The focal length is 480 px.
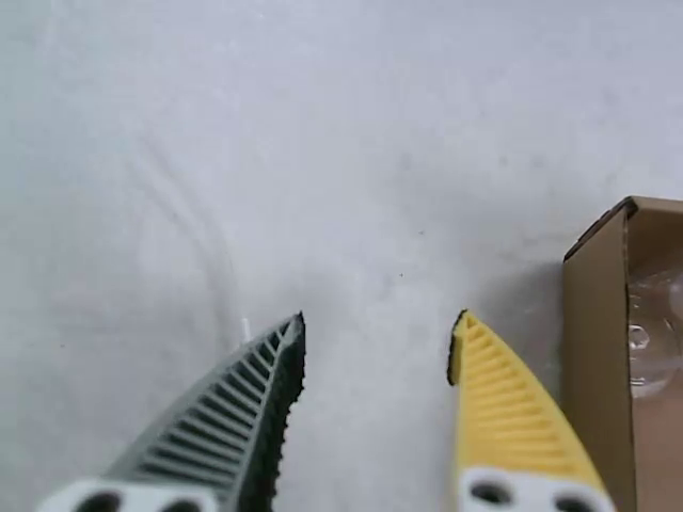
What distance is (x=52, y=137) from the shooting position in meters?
0.236

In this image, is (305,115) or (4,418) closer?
(4,418)

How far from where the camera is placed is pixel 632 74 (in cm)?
23.8

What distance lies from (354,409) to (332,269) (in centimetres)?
5.7

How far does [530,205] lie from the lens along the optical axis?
0.213 metres

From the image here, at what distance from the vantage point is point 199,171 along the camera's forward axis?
22.3cm

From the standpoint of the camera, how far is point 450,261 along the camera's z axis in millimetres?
203

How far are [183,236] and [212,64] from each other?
0.329 ft

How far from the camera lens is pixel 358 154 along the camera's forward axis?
22.5cm

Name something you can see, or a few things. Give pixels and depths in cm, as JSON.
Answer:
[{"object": "box", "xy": [598, 352], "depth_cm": 15.5}]

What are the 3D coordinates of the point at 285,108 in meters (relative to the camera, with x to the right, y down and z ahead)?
(-0.028, -0.073, 0.237)

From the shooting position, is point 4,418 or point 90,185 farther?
point 90,185

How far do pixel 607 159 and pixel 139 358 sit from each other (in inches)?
8.66

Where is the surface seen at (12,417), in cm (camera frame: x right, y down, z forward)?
(-12.3, 6.0, 17.9)

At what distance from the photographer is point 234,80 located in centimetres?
24.6

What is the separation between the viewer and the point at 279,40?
0.256 m

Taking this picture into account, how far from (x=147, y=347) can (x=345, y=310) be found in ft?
0.259

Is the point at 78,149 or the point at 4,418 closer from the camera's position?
the point at 4,418
